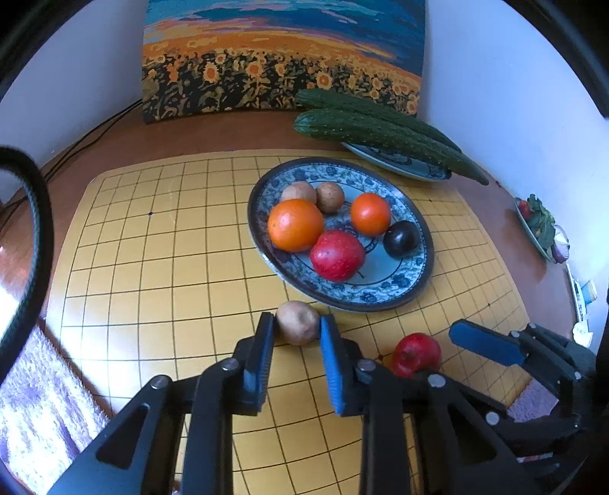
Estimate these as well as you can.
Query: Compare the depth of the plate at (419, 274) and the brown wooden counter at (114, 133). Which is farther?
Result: brown wooden counter
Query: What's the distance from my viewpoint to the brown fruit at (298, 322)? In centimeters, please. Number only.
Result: 11.3
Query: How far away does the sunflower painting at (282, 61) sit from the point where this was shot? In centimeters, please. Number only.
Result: 25.3
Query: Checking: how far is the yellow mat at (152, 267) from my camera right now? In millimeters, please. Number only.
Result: 137
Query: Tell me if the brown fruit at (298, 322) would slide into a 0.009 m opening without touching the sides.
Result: nope
